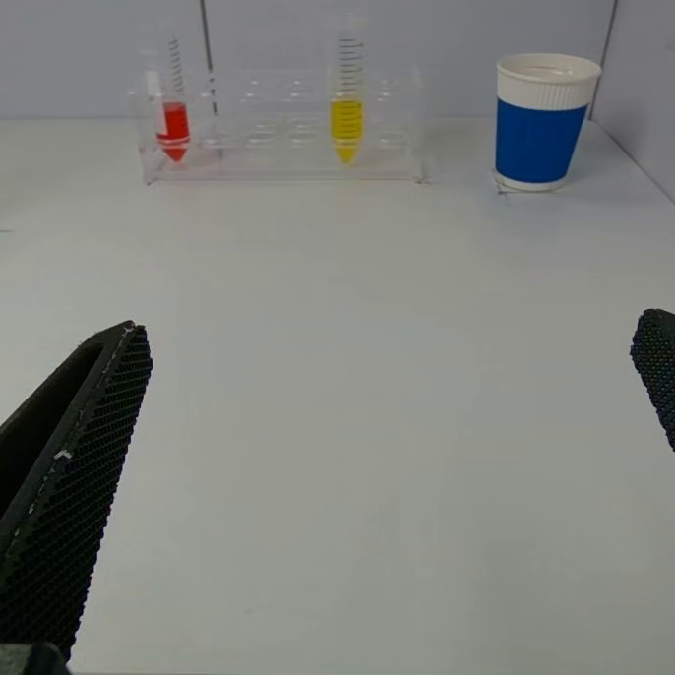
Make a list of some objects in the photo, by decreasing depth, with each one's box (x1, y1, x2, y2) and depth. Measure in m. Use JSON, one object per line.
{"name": "clear test tube rack", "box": [130, 68, 426, 184], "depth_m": 0.630}
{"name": "clear centrifuge tube", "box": [147, 33, 190, 162], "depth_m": 0.514}
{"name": "clear centrifuge tube", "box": [330, 13, 364, 164], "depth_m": 0.497}
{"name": "blue paper cup", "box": [496, 53, 601, 191], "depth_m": 0.471}

